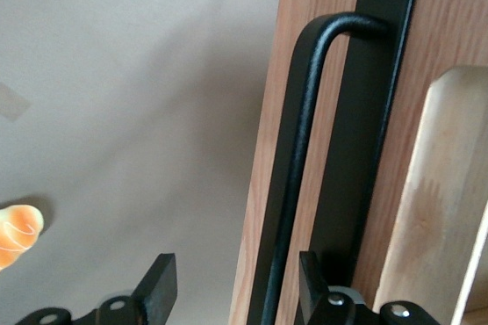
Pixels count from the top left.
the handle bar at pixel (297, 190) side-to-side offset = Right: 0.025 metres.
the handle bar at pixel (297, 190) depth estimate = 0.123 metres.
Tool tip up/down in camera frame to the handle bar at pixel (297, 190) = Up.
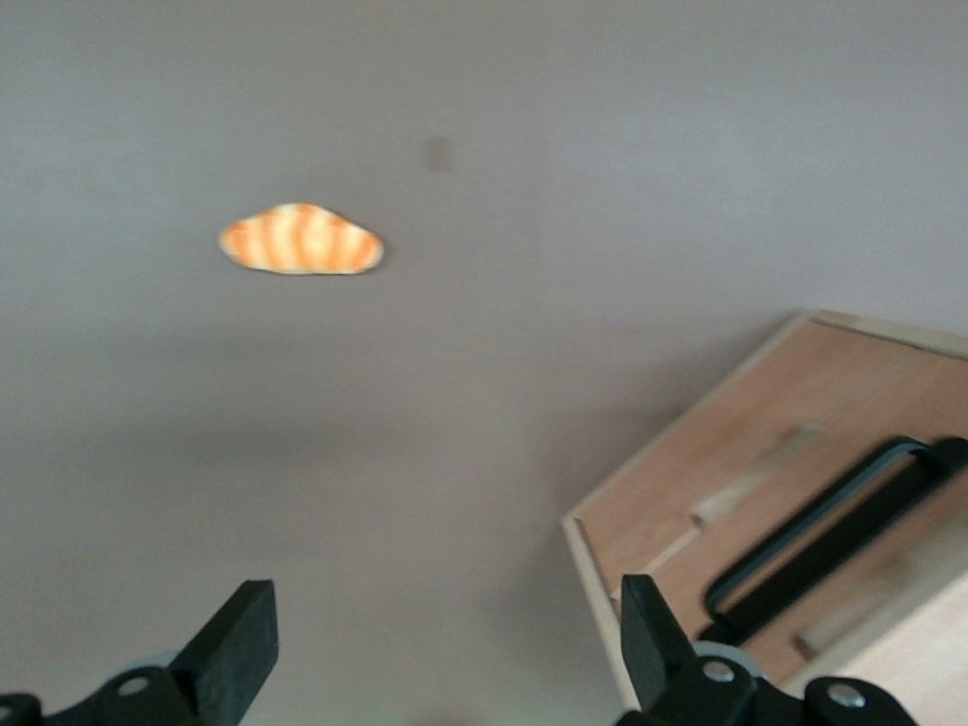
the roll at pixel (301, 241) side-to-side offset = Left: 0.157 metres.
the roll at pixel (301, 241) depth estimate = 0.537 metres.
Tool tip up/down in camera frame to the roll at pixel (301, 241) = Up.
